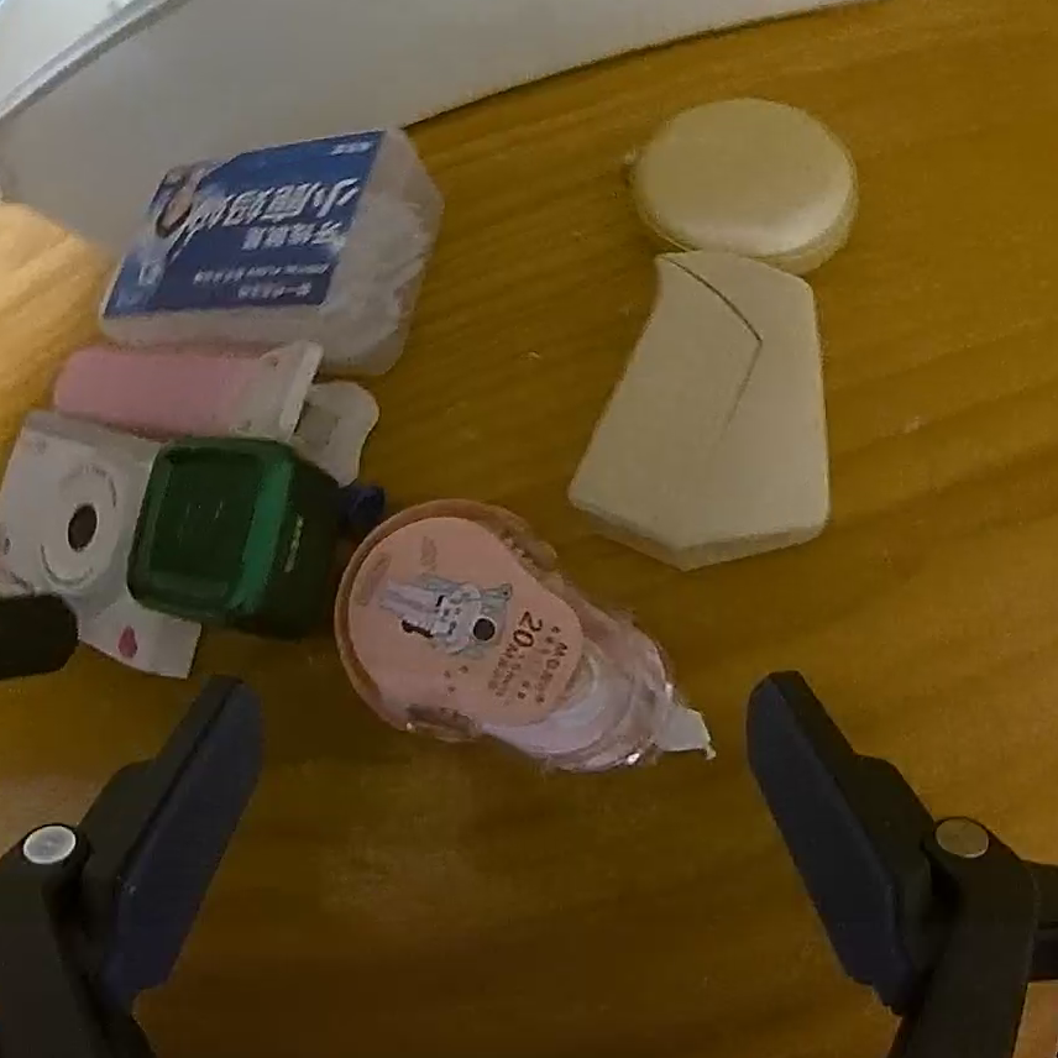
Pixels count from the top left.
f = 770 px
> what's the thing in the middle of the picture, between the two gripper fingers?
it's a pink correction tape dispenser with a cartoon character on it.
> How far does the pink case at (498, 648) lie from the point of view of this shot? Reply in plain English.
14.2 cm or so.
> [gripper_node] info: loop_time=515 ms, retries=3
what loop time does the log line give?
the log line gives a loop time of 515 ms.
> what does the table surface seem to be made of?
it looks like it's made of wood, with visible grain.
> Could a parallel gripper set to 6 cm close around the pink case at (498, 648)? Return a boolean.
True
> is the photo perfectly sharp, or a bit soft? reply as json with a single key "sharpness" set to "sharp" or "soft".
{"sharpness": "soft"}
